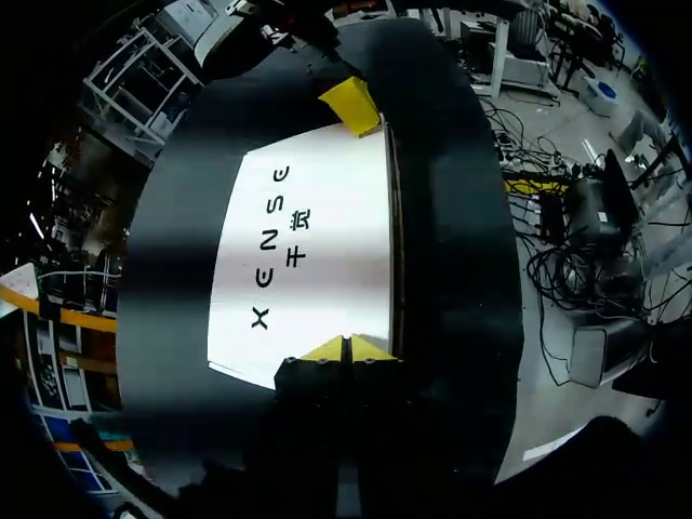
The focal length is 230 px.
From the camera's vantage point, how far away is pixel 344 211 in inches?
5.20

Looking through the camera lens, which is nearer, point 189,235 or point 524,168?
point 189,235

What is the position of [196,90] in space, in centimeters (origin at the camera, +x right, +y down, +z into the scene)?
(-215.4, -232.4, 206.2)

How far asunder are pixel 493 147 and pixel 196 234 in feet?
1.117

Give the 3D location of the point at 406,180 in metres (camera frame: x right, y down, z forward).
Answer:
(0.048, -0.061, 0.177)

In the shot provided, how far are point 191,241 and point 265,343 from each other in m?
0.200

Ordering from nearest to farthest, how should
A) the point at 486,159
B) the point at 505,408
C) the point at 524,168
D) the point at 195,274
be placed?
the point at 505,408, the point at 486,159, the point at 195,274, the point at 524,168

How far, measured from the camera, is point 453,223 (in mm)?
157

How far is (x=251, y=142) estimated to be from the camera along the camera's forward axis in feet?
0.838

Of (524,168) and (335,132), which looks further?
(524,168)

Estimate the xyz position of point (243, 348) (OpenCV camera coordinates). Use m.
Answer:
(-0.067, 0.061, 0.127)

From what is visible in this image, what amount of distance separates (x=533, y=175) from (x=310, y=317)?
4.056 feet

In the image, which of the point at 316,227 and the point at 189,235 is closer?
the point at 316,227

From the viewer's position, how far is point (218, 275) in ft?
0.494

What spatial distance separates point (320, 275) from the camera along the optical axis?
12.5 cm

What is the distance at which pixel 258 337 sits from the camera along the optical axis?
125 mm

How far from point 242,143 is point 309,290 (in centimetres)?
25.1

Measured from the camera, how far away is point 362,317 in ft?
0.369

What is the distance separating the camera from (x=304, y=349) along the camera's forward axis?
0.377 ft

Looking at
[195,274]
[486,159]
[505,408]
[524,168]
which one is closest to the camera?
[505,408]

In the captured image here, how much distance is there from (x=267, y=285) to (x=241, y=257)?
3.3 centimetres

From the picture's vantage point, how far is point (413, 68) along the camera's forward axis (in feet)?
0.717

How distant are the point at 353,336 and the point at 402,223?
0.318ft
